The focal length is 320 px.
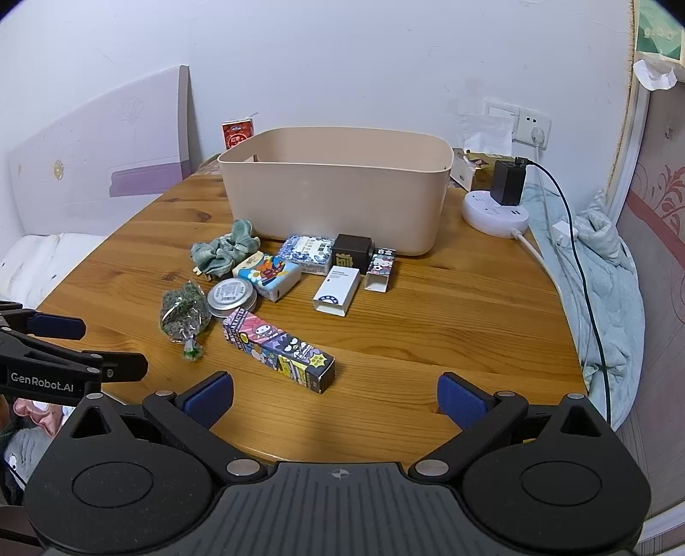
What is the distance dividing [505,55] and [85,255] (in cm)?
142.9

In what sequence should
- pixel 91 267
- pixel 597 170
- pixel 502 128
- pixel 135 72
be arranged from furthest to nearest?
pixel 135 72, pixel 597 170, pixel 502 128, pixel 91 267

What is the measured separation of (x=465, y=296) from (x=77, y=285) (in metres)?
0.543

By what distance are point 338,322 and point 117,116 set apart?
39.95 inches

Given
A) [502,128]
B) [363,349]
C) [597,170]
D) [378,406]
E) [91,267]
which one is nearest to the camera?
[378,406]

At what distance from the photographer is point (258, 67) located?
635 mm

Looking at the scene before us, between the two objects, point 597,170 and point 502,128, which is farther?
point 597,170

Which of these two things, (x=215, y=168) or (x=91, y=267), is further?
(x=215, y=168)

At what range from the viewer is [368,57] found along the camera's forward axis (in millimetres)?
574

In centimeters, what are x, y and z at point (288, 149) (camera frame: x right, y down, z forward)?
(-8.6, -25.9, 50.1)

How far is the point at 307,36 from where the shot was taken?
56.2 cm

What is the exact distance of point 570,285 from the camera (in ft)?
1.529

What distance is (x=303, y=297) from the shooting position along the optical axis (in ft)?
1.105

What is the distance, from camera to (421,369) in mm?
265

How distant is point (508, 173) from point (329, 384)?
15.68 inches

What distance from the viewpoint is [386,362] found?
27.3 cm

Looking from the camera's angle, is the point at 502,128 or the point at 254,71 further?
the point at 254,71

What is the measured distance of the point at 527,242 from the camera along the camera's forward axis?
1.255 feet

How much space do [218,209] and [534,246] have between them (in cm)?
51.2

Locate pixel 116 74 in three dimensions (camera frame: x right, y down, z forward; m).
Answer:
(-0.737, -0.753, 0.661)

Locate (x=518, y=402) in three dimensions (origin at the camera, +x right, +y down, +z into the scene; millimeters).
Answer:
(54, 30, 81)

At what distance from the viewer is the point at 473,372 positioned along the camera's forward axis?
260 mm

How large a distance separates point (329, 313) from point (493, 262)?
0.741 feet
